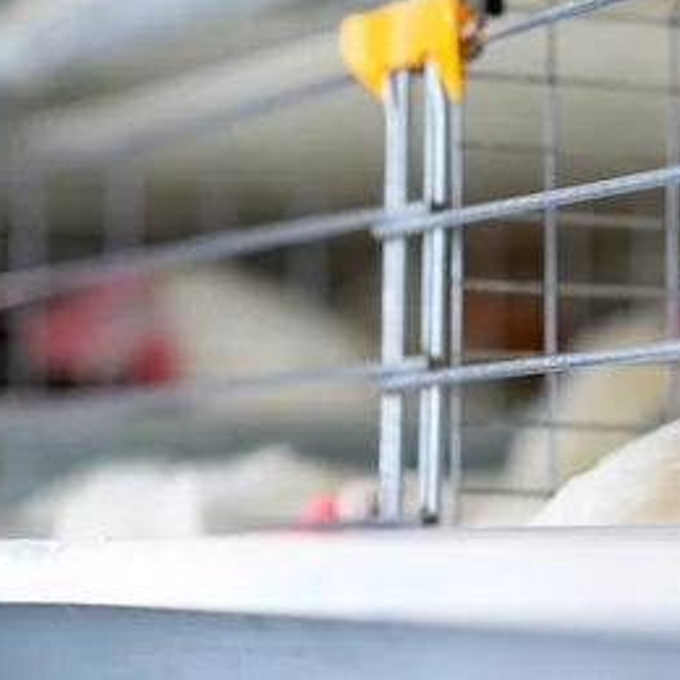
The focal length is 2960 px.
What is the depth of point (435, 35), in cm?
107.2
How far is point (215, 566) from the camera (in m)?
0.875
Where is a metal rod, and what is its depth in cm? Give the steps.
Location: (553, 255)
Opposite edges: (553, 24), (553, 490)
Apparent size = 490 − 24 = 466 px
True size ≈ 17.7 cm
Distance from the camera = focal length × true size / apparent size = 2960 × 17.7 / 466 = 112.4 cm
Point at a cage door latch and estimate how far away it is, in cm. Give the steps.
Location: (409, 37)
Opposite edges: (343, 53), (472, 17)
Apparent size = √((472 − 343)² + (53 − 17)²) = 134 px
True size ≈ 4.9 cm
Distance from the camera = focal length × true size / apparent size = 2960 × 4.9 / 134 = 108.2 cm
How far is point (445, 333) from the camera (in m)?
1.074
